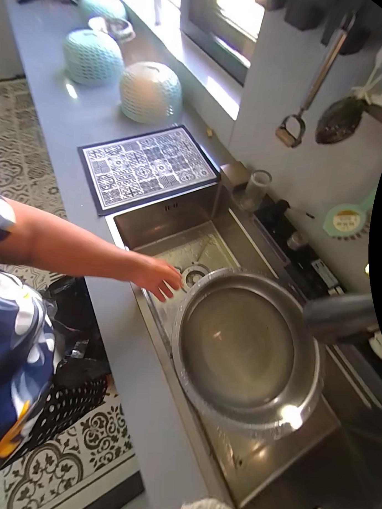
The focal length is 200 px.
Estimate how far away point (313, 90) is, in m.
0.315
